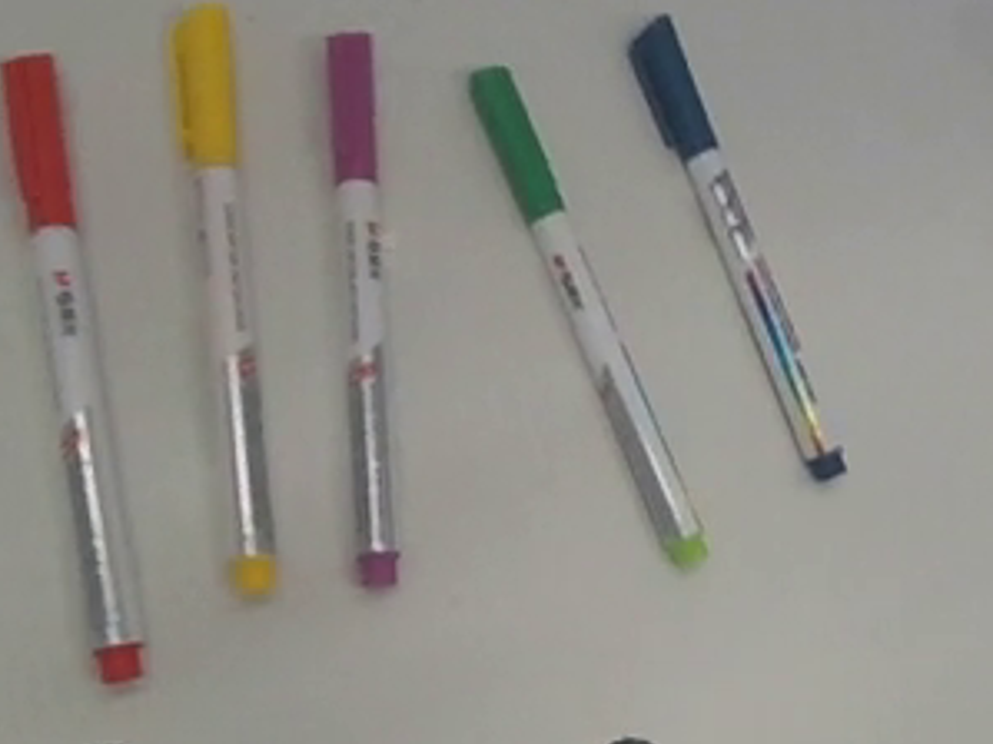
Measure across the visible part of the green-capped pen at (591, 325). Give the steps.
Real size: about 14.2 cm
Endpoints: (484, 71), (693, 567)
Apparent size = sqrt((693 - 484)^2 + (567 - 71)^2) = 538 px
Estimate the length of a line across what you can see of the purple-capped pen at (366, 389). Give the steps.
Real size: about 13.8 cm
Endpoints: (348, 34), (376, 584)
Apparent size = sqrt((376 - 348)^2 + (584 - 34)^2) = 551 px
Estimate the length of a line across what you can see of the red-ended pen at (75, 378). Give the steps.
Real size: about 13.9 cm
Endpoints: (25, 58), (124, 681)
Apparent size = sqrt((124 - 25)^2 + (681 - 58)^2) = 631 px
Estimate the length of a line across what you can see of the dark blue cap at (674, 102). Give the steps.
Real size: about 3.8 cm
Endpoints: (646, 26), (694, 154)
Apparent size = sqrt((694 - 646)^2 + (154 - 26)^2) = 137 px
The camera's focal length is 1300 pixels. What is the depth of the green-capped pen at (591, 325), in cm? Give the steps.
Depth = focal length * real size / apparent size = 1300 * 14.2 / 538 = 34.3 cm
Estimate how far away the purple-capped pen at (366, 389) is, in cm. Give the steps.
Depth = focal length * real size / apparent size = 1300 * 13.8 / 551 = 32.6 cm
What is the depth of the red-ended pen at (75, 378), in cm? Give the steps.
Depth = focal length * real size / apparent size = 1300 * 13.9 / 631 = 28.6 cm
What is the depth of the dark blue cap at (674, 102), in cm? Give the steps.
Depth = focal length * real size / apparent size = 1300 * 3.8 / 137 = 36.1 cm
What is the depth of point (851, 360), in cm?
38.8
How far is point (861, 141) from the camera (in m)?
0.406
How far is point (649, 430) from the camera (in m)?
0.341
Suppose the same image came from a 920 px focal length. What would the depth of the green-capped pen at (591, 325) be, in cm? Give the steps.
Depth = focal length * real size / apparent size = 920 * 14.2 / 538 = 24.3 cm
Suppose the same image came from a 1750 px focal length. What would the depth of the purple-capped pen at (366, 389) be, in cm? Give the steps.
Depth = focal length * real size / apparent size = 1750 * 13.8 / 551 = 43.8 cm
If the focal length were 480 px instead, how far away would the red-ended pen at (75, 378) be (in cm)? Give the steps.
Depth = focal length * real size / apparent size = 480 * 13.9 / 631 = 10.6 cm
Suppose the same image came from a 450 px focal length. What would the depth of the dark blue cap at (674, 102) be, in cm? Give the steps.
Depth = focal length * real size / apparent size = 450 * 3.8 / 137 = 12.5 cm
